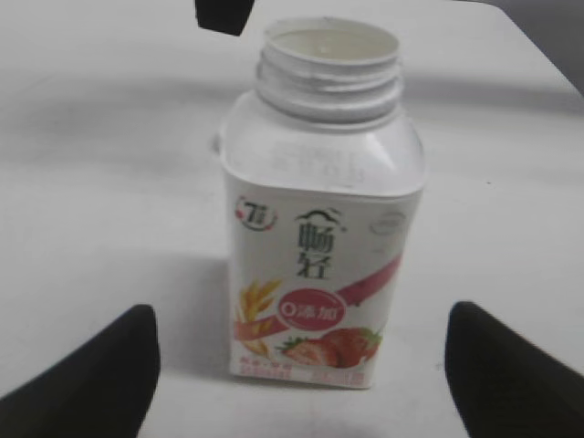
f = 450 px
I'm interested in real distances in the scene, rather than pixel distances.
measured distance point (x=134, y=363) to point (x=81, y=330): 9.5 cm.
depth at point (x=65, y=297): 19.5 cm.
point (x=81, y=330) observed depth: 18.3 cm.
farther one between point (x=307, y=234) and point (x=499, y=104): Point (x=499, y=104).
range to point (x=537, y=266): 22.8 cm.
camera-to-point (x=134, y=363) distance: 10.3 cm.
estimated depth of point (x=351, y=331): 13.3 cm.
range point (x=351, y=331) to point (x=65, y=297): 13.2 cm.
